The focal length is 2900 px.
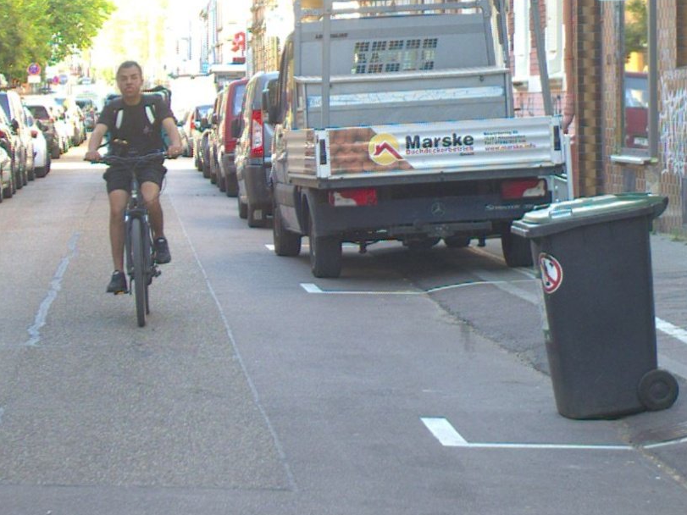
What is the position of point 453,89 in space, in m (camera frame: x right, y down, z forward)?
(0.99, -1.50, 26.07)

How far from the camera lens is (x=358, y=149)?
947 inches

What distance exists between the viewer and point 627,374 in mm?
14235

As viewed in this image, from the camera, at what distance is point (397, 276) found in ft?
84.1

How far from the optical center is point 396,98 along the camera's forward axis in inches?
1024

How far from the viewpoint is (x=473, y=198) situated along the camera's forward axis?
24575 mm

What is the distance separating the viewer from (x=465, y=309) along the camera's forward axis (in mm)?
21739

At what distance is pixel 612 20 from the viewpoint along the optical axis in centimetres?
3495

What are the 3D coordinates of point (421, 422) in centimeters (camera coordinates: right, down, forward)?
(38, 80, 1422)

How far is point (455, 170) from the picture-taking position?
2414 cm

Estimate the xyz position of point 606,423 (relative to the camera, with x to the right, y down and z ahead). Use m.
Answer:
(1.29, 0.81, 14.25)

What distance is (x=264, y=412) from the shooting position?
14479 millimetres
